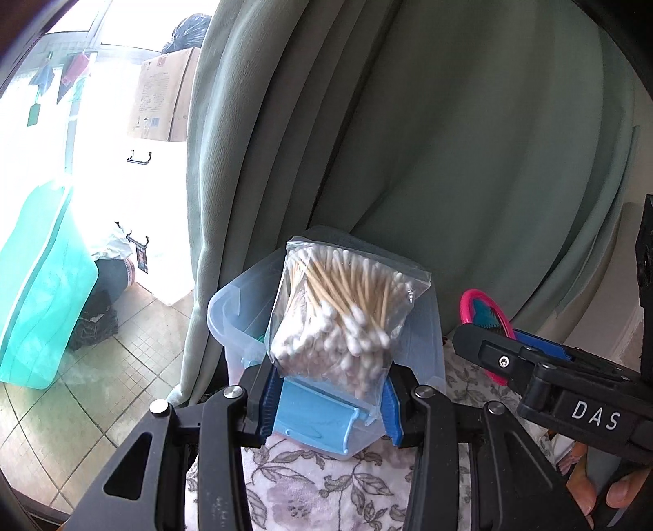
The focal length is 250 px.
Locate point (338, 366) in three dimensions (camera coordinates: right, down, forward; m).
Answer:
(0.004, 0.034, 0.094)

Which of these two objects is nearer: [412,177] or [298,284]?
[298,284]

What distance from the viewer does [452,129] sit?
0.303 m

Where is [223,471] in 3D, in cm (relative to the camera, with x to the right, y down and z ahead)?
(-2.6, 4.7, 4.4)

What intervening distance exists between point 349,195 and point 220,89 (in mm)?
282

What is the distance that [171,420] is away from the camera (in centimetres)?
5.9

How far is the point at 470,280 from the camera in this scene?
0.418 meters

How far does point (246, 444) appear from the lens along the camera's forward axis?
0.065 meters

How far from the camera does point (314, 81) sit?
0.681 ft

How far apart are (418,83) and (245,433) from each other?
1.462 ft

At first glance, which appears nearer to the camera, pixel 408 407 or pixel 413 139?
pixel 408 407

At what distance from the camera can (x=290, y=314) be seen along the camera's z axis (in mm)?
101

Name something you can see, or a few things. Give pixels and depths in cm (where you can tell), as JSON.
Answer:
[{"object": "clear plastic container", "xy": [229, 310]}, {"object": "grey-green curtain", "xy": [408, 143], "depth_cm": 33.6}, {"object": "floral tablecloth", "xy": [318, 486], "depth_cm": 25.9}]

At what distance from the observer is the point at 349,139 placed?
0.352m

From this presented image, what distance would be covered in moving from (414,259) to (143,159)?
104.8 cm

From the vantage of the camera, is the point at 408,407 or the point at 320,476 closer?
the point at 408,407

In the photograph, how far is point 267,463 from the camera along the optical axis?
0.881 ft
